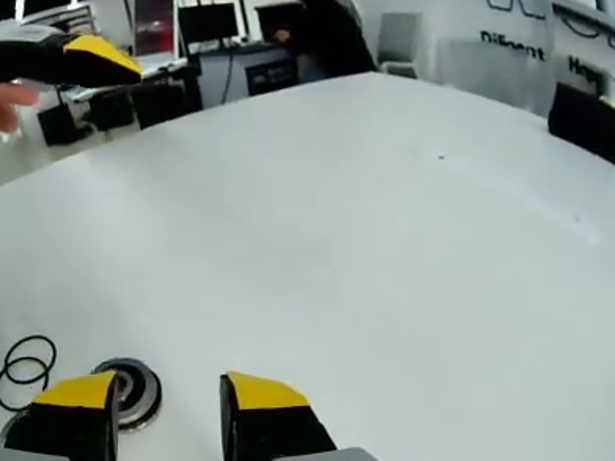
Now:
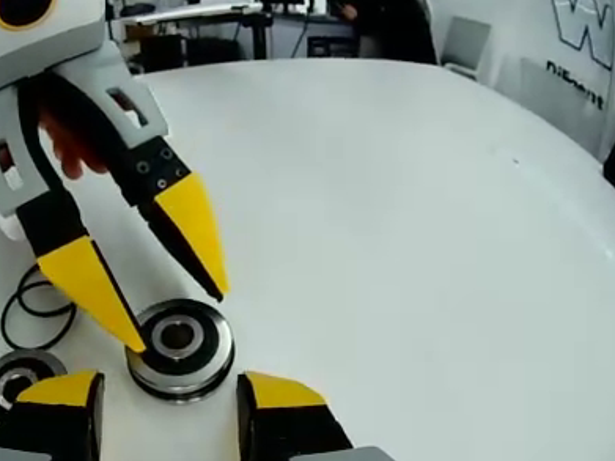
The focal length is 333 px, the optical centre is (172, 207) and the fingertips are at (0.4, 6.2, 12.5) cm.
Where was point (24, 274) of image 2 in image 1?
[7, 352]
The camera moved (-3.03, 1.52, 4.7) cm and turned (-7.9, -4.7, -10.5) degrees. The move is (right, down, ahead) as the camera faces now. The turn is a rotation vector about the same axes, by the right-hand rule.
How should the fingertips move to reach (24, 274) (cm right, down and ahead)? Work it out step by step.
Match in image 1: (7, 352)
Lens distortion: too large to triangulate
Depth by eye: about 17.5 cm
Right of the camera: about -8.5 cm
Down from the camera: about 3.8 cm
Offset = (right, down, depth) - fingertips = (-8.5, 3.8, 17.5) - (0.4, 6.2, 12.5) = (-8.9, -2.4, 5.0) cm
If I closed now, would that point be between the fingertips? no
